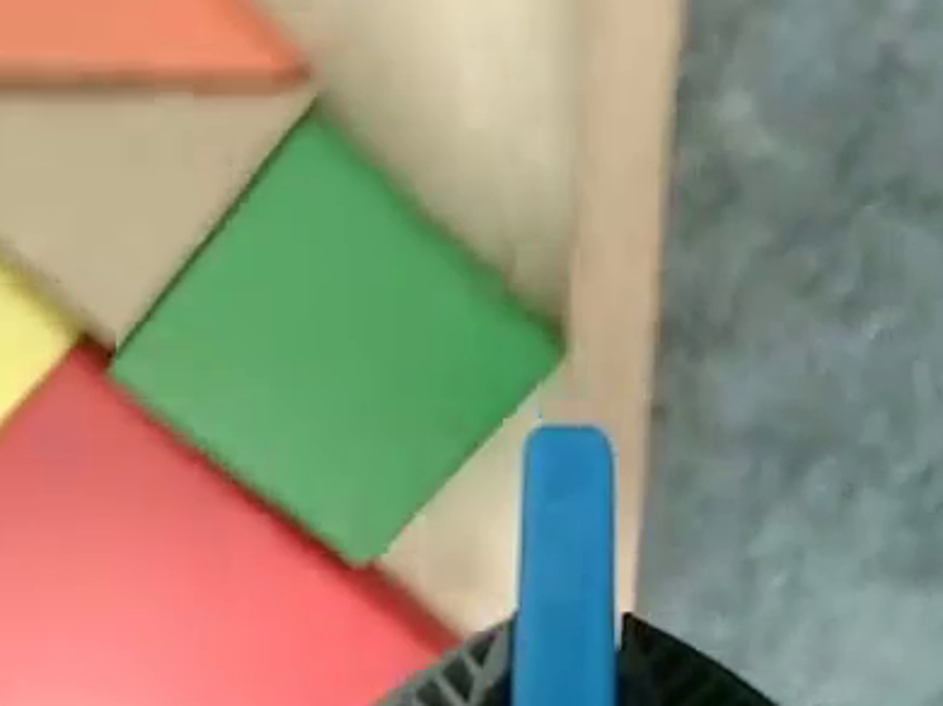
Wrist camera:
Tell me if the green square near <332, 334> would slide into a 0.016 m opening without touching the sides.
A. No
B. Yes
A
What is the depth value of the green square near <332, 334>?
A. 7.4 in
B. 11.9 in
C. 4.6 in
C
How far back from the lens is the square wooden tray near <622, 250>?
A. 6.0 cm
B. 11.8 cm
B
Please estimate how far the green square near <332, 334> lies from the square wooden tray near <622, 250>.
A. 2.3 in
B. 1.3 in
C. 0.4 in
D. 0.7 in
B
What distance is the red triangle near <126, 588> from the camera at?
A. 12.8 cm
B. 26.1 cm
A
